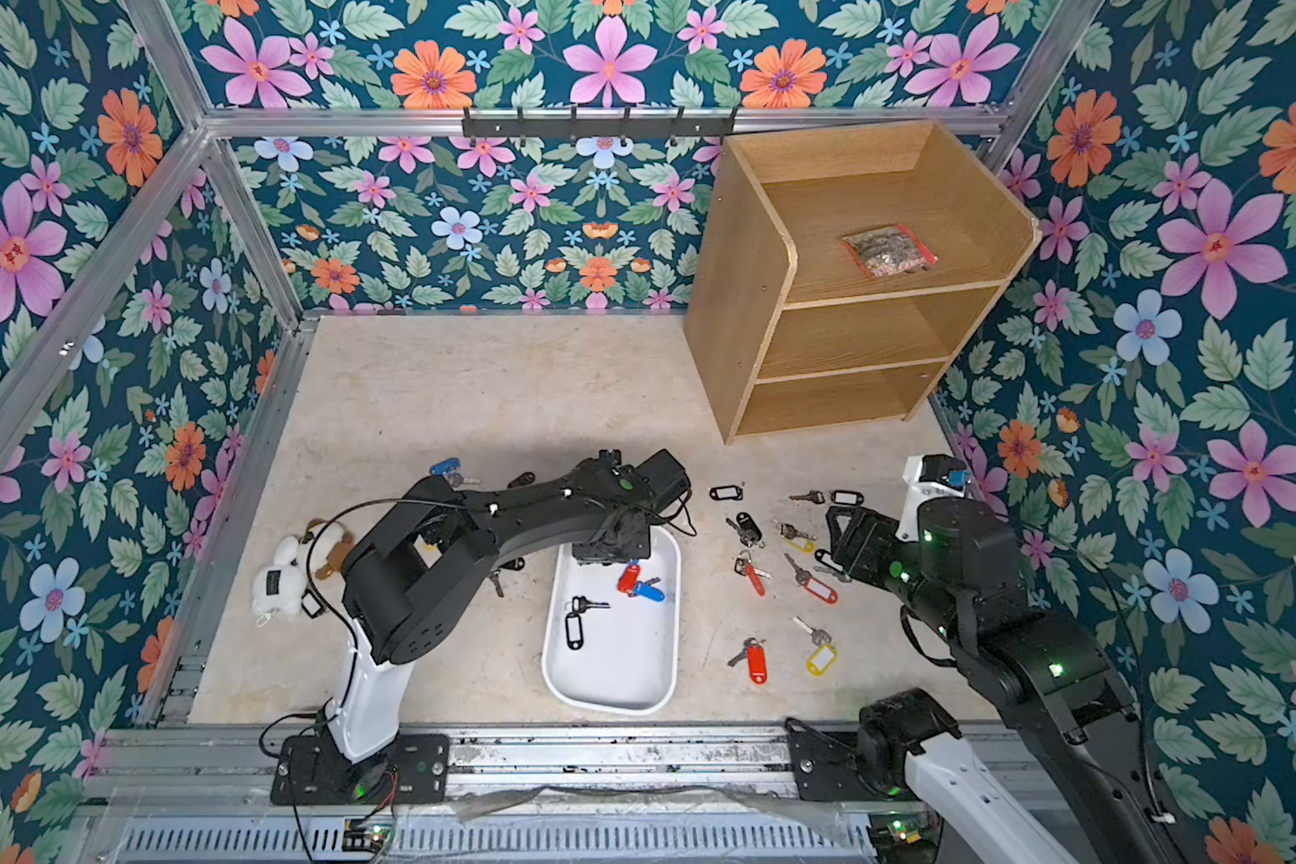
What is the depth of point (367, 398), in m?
1.110
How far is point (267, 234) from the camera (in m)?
1.124
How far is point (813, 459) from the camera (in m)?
1.030
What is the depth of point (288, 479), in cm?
100.4
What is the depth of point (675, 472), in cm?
73.6
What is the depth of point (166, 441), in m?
0.910
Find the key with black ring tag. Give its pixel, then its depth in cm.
(749, 534), 93.8 cm
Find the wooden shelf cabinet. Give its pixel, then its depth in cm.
(782, 323), 82.3 cm
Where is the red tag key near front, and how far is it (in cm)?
(753, 646), 84.3 cm
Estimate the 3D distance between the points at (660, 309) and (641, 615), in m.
0.608
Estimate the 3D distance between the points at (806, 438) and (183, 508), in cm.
97.3
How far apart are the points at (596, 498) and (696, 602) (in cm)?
35.6
